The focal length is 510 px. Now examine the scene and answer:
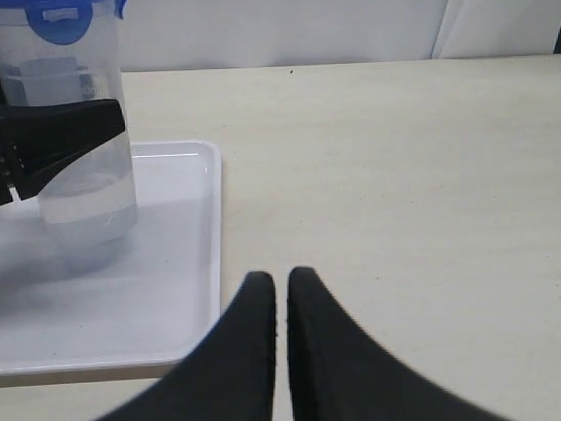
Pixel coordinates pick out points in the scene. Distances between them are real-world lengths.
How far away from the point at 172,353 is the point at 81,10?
8.18 inches

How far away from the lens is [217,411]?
0.201ft

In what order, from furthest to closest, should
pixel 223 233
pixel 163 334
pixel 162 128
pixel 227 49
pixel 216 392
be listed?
pixel 227 49 → pixel 162 128 → pixel 223 233 → pixel 163 334 → pixel 216 392

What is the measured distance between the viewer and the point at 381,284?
1.221 feet

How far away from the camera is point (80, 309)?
0.348m

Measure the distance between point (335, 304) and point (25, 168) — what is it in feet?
0.817

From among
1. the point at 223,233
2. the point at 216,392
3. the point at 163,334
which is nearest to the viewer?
the point at 216,392

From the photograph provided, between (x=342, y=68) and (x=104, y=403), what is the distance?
530 millimetres

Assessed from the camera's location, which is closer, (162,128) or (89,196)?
(89,196)

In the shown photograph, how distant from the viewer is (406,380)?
0.232 ft

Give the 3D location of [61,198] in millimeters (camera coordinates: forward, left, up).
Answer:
(348, 151, 8)

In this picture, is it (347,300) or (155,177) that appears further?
(155,177)

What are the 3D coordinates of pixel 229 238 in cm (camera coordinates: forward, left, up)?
(40.6, 4.1, -2.3)

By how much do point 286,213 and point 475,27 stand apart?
1.409ft

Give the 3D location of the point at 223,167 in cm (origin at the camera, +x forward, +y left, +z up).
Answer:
(48.8, 5.5, 4.1)

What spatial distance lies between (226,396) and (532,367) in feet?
1.022

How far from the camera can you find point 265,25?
0.656m

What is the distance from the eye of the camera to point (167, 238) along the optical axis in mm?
406

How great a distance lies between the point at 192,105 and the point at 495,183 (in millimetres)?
336

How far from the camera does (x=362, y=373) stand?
73 mm

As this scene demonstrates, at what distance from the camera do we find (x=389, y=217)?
0.433m

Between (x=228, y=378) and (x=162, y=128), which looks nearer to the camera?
(x=228, y=378)

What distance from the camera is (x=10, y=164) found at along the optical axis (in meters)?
0.281
